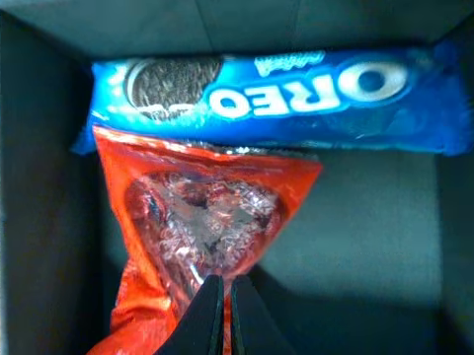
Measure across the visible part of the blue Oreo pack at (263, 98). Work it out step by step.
Real span ≈ 16.9 cm
Opposite edges: (93, 98), (466, 99)
Span in the image = sqrt((466 - 93)^2 + (99 - 98)^2) = 373 px
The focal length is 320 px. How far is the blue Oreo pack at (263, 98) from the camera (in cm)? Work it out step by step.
Depth = focal length * real span / span in the image = 320 * 16.9 / 373 = 14.5 cm
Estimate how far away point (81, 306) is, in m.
0.168
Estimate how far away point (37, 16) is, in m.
0.125
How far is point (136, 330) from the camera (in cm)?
14.3
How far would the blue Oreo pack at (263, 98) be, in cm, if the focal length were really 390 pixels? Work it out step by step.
Depth = focal length * real span / span in the image = 390 * 16.9 / 373 = 17.7 cm
